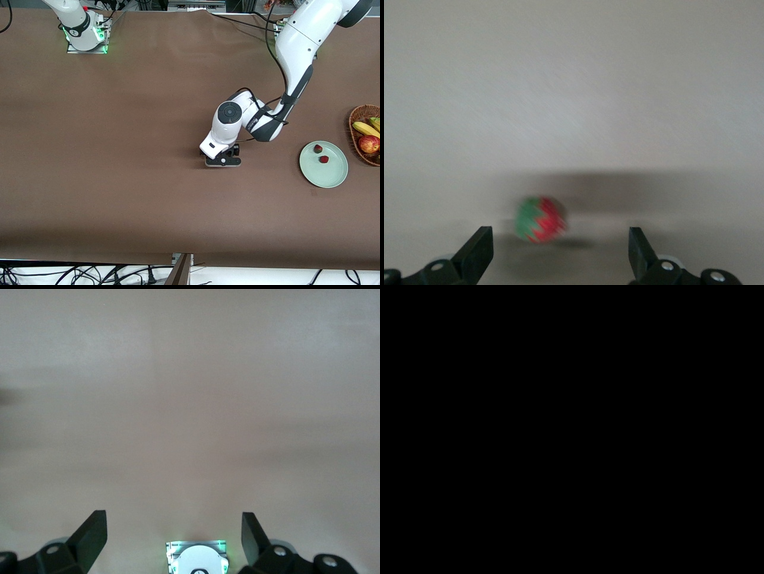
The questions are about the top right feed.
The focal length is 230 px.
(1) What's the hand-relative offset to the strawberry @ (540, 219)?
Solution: The strawberry @ (540, 219) is 1.4cm left, 1.1cm up and 0.4cm back.
